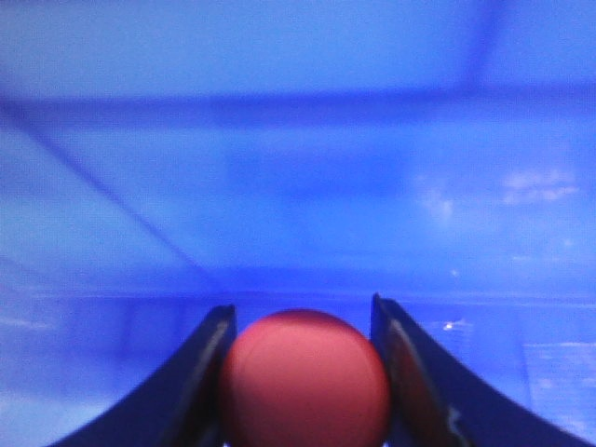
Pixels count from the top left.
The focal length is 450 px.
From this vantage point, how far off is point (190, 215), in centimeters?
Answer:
11.0cm
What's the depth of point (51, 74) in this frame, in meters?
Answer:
0.065m
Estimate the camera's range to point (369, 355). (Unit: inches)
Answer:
3.6in
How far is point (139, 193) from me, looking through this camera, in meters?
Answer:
0.100m
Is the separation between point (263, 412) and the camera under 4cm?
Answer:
nope
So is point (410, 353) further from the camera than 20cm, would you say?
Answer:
nope
